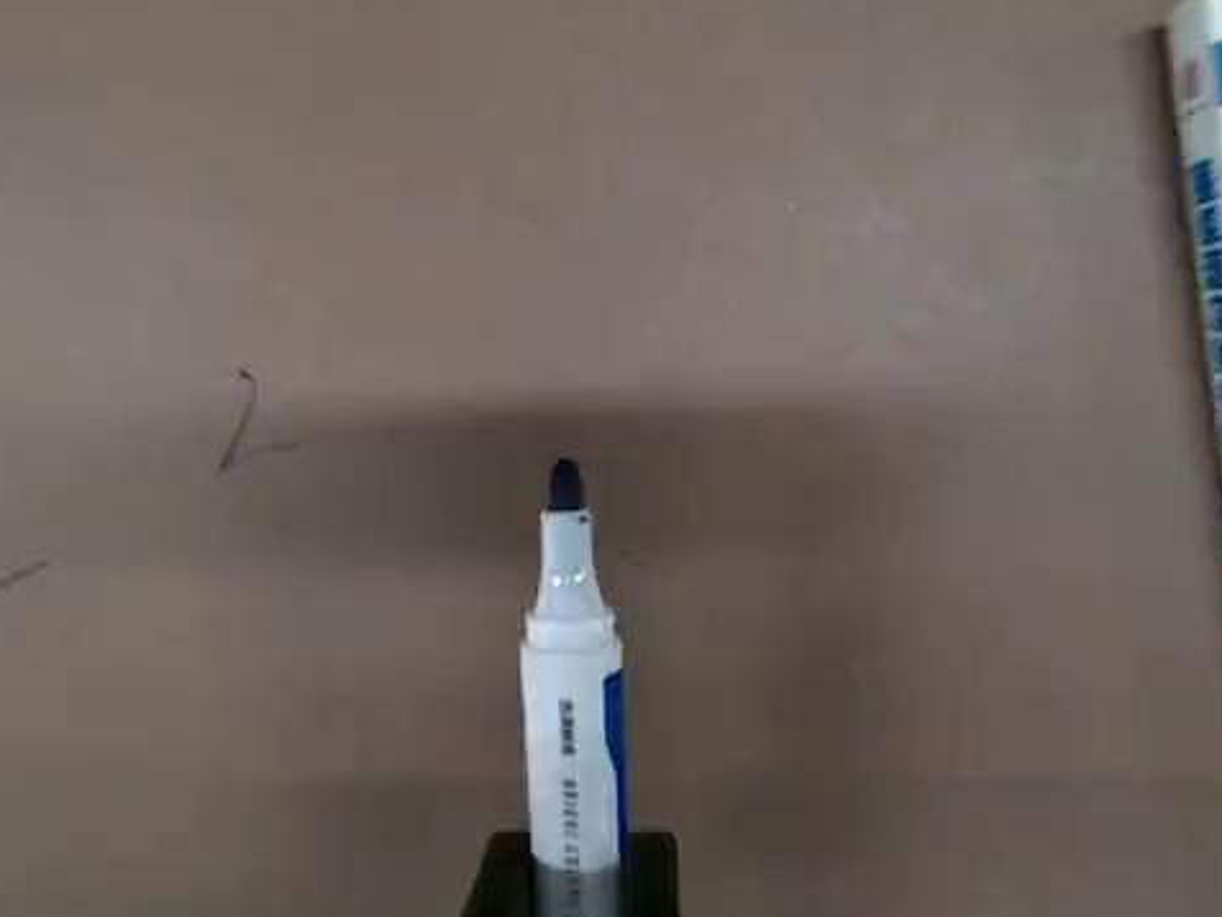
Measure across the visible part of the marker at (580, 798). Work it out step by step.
True size ~ 1.3 cm
Opposite edges: (530, 801), (625, 797)
Apparent size = sqrt((625 - 530)**2 + (801 - 797)**2) = 95 px
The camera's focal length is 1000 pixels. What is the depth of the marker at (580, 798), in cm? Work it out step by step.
Distance = focal length * true size / apparent size = 1000 * 1.3 / 95 = 13.7 cm
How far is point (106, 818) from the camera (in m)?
0.213
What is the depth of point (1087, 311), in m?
0.169
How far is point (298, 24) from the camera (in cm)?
18.1
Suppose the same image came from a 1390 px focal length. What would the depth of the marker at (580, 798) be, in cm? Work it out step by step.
Distance = focal length * true size / apparent size = 1390 * 1.3 / 95 = 19.0 cm
